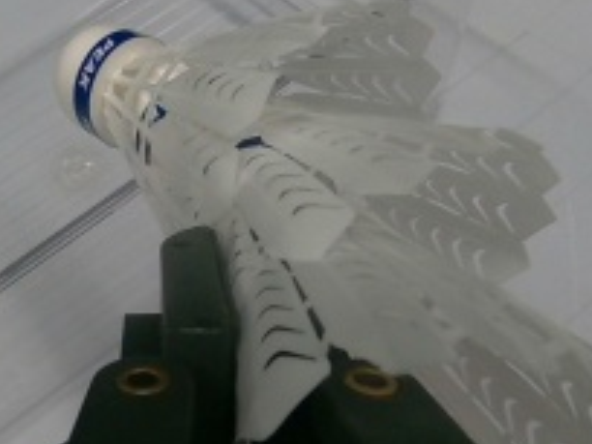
Q1. depth from camera for point (97, 404)
Use mm.
A1. 65 millimetres

Q2. Checking: how far is point (44, 430) from point (459, 108)? Use mm.
A2. 194 millimetres

Q3. Which lies at the greater depth: point (457, 47) or point (111, 419)?
A3. point (457, 47)

Q4. Give the depth of point (44, 430) relative to the camera. Use mm.
A4. 193 millimetres

Q5. need distance point (97, 404) to point (195, 4)
Use mm.
A5. 267 millimetres

